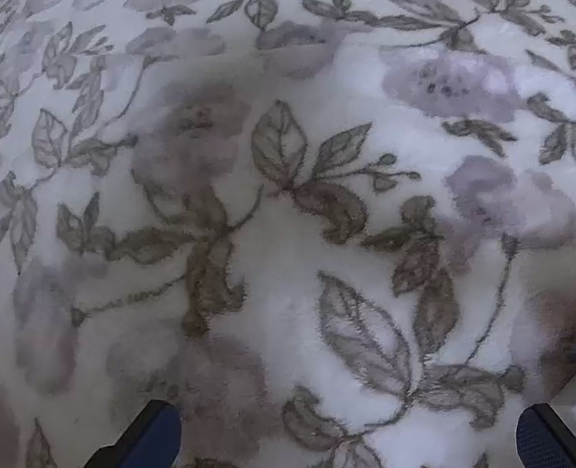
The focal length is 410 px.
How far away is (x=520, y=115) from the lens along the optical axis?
0.178 m

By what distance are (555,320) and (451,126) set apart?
4.03 inches

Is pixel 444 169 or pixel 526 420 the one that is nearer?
pixel 526 420

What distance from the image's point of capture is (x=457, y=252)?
15.8 cm

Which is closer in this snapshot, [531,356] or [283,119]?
[531,356]

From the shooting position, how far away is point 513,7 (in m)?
0.212

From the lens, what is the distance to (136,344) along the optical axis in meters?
0.159

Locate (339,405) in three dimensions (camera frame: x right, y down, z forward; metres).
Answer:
(0.018, 0.064, 0.142)

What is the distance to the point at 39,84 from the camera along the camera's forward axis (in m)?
0.232

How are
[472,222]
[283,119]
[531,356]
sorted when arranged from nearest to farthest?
[531,356] < [472,222] < [283,119]

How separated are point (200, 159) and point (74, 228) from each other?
0.072 m

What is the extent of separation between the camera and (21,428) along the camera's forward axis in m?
0.151

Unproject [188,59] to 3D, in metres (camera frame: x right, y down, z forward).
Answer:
(-0.059, -0.100, 0.213)

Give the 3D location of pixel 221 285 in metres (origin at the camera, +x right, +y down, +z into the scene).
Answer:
(-0.028, 0.020, 0.164)

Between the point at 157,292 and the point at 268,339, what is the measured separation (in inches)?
2.06

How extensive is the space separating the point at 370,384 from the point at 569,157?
15.0 centimetres

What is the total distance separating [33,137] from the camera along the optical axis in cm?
21.3

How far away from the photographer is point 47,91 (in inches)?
8.93

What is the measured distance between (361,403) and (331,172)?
97mm

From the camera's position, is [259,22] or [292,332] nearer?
[292,332]

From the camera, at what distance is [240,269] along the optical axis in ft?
0.543

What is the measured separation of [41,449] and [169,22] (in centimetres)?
25.3

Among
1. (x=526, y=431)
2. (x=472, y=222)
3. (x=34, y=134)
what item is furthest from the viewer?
(x=34, y=134)
